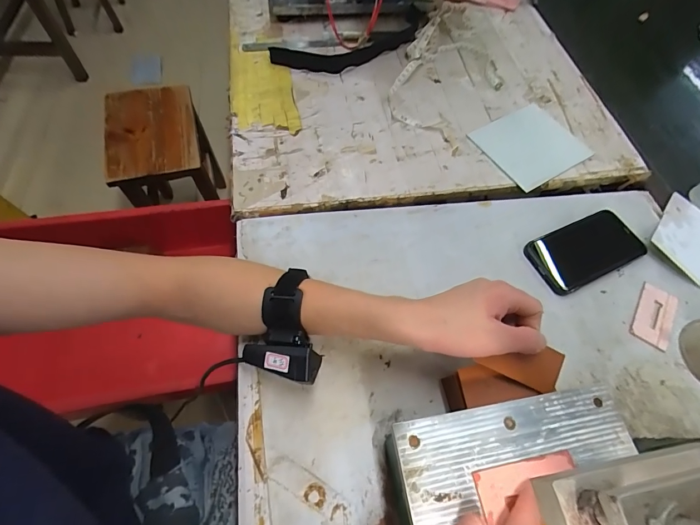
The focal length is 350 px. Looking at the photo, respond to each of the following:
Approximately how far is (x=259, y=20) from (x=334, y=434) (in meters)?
0.71

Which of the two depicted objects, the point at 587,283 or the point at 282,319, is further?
the point at 587,283

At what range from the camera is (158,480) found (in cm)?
40.4

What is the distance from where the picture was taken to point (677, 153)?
0.59 m

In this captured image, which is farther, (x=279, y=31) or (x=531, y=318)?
(x=279, y=31)

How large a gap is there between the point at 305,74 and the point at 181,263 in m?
0.38

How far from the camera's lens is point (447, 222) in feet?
1.48

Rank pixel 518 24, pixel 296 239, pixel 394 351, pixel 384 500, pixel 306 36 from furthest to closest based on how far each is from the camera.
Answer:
pixel 518 24 > pixel 306 36 > pixel 296 239 > pixel 394 351 > pixel 384 500

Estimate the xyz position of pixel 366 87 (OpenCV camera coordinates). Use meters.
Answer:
(0.026, -0.280, 0.562)

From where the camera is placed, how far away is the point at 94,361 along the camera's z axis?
26.41 inches

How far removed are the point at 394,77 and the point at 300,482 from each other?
0.57 metres

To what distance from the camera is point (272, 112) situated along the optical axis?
1.713ft

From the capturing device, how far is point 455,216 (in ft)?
1.50

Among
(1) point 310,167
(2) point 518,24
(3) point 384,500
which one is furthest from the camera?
(2) point 518,24

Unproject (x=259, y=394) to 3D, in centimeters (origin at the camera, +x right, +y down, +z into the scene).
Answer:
(-8.9, 13.0, 34.5)

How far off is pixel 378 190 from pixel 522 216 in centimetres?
19.3

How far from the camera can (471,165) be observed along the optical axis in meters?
0.51

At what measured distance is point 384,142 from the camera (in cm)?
51.1

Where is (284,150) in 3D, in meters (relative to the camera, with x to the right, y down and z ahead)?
(-0.093, -0.157, 0.496)

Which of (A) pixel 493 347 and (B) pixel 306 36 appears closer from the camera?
(A) pixel 493 347

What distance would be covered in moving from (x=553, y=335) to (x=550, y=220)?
15.4 cm

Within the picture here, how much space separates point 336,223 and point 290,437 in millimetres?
244

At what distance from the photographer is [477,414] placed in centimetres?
28.0
